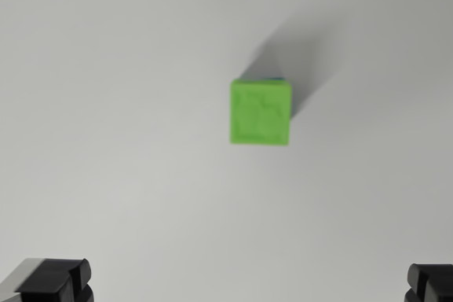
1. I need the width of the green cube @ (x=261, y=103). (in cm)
5.3 cm
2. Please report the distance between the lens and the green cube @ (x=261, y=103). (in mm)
355 mm
